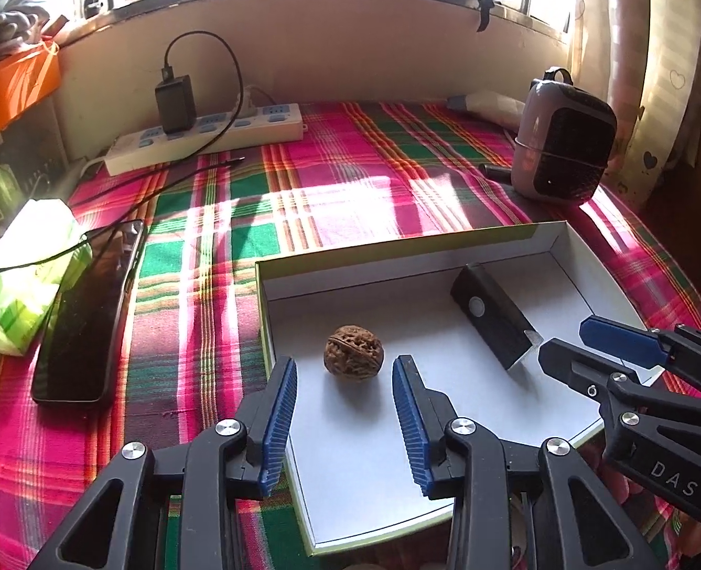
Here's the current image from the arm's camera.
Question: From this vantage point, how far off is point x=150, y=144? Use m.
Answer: 0.306 metres

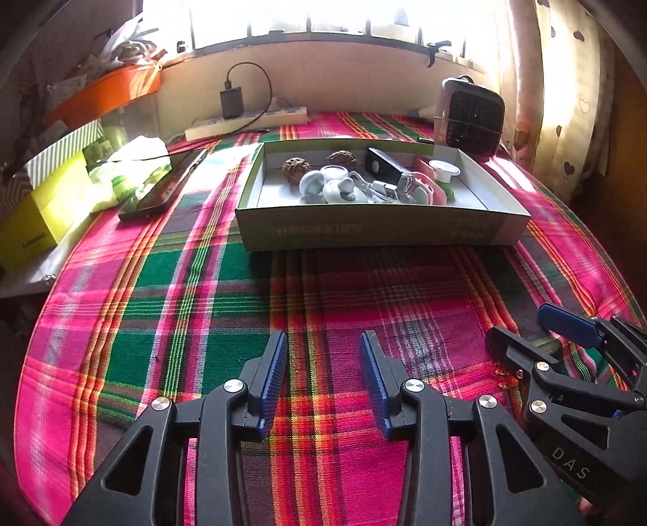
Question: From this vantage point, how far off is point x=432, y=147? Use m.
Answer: 0.254 metres

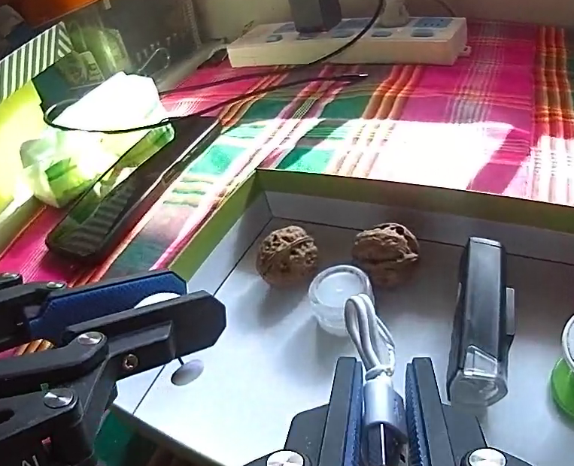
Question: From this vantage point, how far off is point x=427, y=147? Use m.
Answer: 0.288 metres

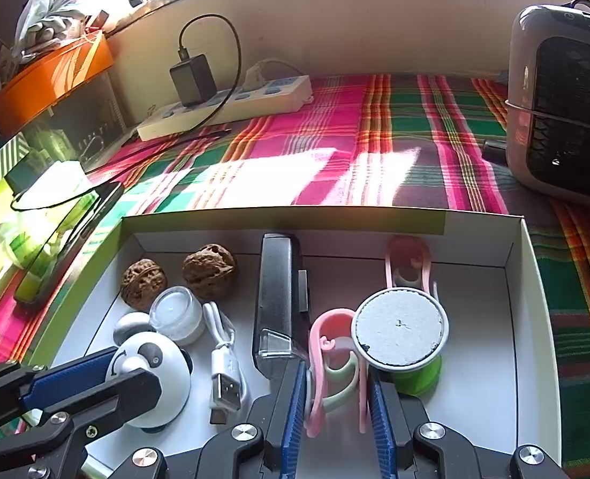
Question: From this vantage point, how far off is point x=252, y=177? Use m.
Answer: 0.266 metres

